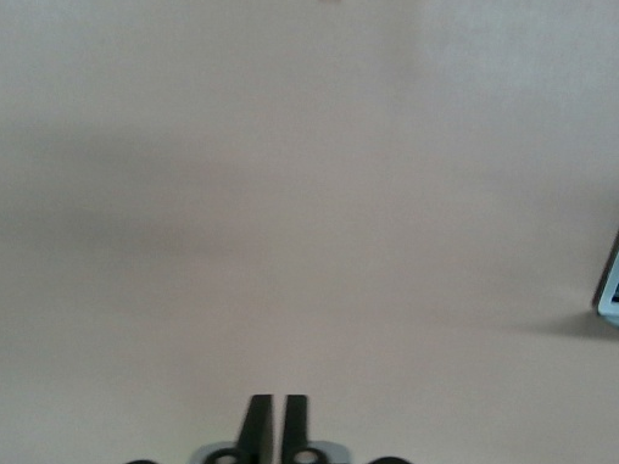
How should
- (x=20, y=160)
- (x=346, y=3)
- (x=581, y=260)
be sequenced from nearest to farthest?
(x=346, y=3)
(x=20, y=160)
(x=581, y=260)

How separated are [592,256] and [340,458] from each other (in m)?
0.419

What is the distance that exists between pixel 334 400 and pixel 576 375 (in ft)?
1.051

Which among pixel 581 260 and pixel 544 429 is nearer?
pixel 581 260

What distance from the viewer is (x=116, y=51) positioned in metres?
0.482

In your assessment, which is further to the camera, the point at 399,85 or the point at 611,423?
the point at 611,423

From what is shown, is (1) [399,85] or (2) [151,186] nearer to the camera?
(1) [399,85]

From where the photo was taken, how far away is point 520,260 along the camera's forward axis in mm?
558

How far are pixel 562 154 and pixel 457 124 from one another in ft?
0.406

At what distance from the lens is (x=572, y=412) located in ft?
2.062

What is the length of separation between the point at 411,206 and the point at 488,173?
9.1cm

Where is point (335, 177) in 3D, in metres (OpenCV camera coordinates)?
(0.029, -0.060, 0.524)

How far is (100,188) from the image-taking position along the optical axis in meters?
0.526

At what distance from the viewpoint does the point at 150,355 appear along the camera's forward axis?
0.595m

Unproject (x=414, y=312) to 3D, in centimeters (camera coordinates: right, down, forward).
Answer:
(13.0, 9.9, 57.9)

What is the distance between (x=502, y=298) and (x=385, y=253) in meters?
0.159

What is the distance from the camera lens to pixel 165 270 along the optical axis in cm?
55.9

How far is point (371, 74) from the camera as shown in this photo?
491 mm

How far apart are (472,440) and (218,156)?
50.8cm

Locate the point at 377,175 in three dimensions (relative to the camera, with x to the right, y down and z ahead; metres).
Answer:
(0.075, -0.062, 0.525)

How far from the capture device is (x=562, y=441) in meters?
0.644

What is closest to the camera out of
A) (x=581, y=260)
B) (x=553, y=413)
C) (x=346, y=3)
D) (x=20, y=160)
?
(x=346, y=3)

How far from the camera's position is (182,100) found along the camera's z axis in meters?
0.497
